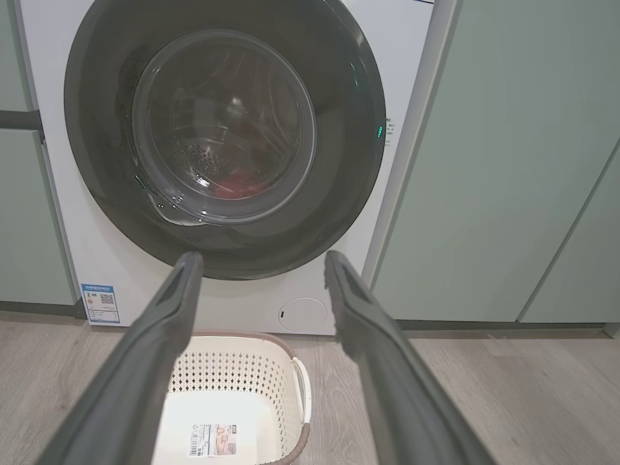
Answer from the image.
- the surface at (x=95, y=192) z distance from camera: 50.7 centimetres
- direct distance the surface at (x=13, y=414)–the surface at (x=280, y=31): 82.7 centimetres
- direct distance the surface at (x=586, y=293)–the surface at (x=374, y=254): 60.5 centimetres
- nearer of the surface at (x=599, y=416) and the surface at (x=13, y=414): the surface at (x=13, y=414)
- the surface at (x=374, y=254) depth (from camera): 70.8 centimetres
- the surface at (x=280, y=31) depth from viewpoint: 44.4 centimetres
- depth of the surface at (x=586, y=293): 87.4 centimetres
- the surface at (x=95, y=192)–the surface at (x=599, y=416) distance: 116.1 centimetres
